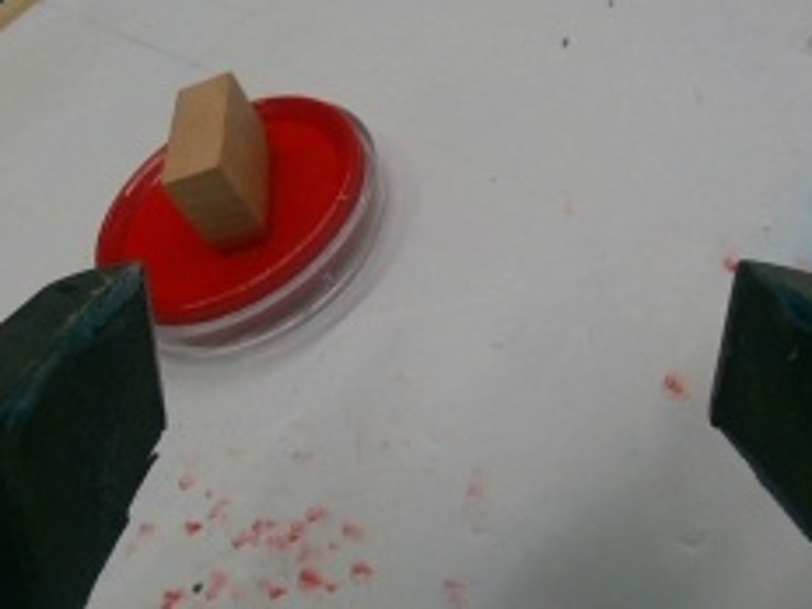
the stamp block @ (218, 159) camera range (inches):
6.4
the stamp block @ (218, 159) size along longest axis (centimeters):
4.0
